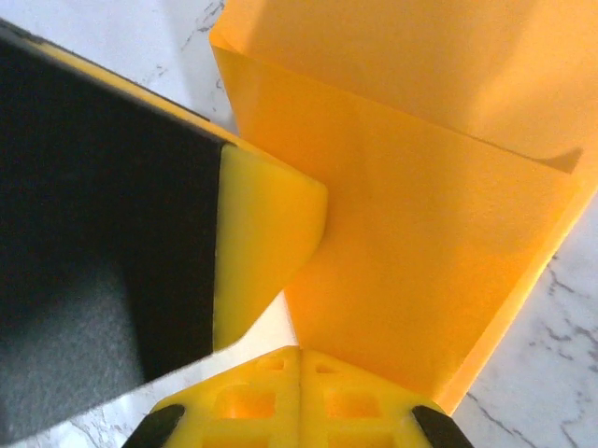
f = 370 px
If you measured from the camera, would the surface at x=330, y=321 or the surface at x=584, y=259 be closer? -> the surface at x=584, y=259
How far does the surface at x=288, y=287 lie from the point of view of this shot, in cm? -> 9.7 centimeters
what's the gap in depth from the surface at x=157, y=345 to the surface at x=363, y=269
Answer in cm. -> 2.7 centimeters
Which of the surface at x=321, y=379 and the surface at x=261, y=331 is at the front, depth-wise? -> the surface at x=321, y=379
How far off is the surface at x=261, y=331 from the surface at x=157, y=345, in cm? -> 5.0 centimeters
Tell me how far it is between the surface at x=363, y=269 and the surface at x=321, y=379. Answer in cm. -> 2.5 centimeters
